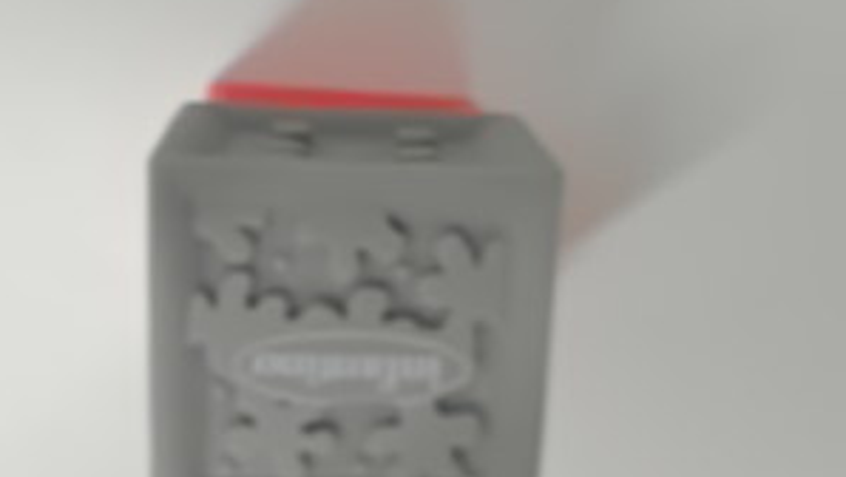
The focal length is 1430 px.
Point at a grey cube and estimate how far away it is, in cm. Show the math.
Position in the image: (353, 265)
Endpoints: (150, 314), (548, 331)
Size in pixels = sqrt((548 - 150)^2 + (331 - 314)^2) = 398 px
Actual size: about 5.4 cm
Depth = focal length * actual size / size in pixels = 1430 * 5.4 / 398 = 19.4 cm
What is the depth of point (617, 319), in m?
0.305
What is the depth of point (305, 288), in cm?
19.7
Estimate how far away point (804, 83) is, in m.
0.290
